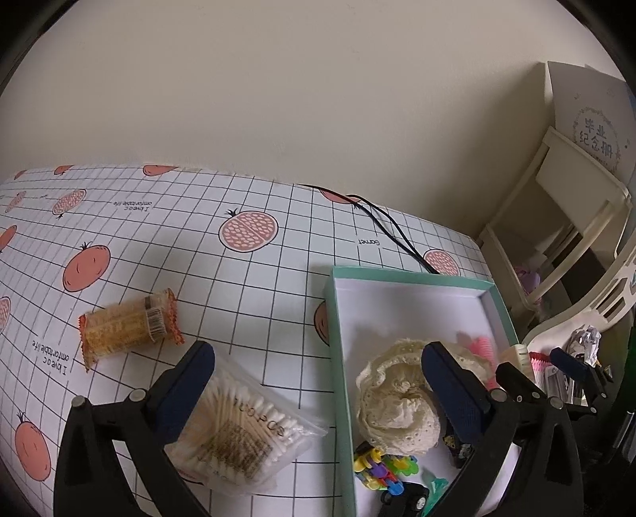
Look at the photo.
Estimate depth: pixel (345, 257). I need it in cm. 27.0 centimetres
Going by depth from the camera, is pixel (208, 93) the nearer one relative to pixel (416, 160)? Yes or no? yes
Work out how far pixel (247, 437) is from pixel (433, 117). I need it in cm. 44.7 centimetres
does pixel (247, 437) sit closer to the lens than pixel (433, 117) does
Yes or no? yes
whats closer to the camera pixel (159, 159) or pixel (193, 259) pixel (193, 259)
